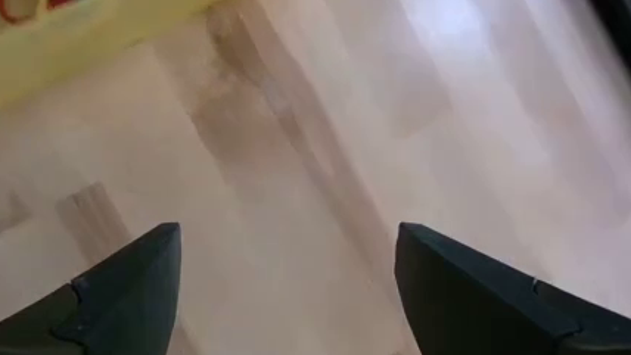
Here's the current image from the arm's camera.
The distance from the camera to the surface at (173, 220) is 7.2 inches.
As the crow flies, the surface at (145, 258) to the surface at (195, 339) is 4.4 inches.
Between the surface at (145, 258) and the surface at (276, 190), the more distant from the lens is the surface at (276, 190).
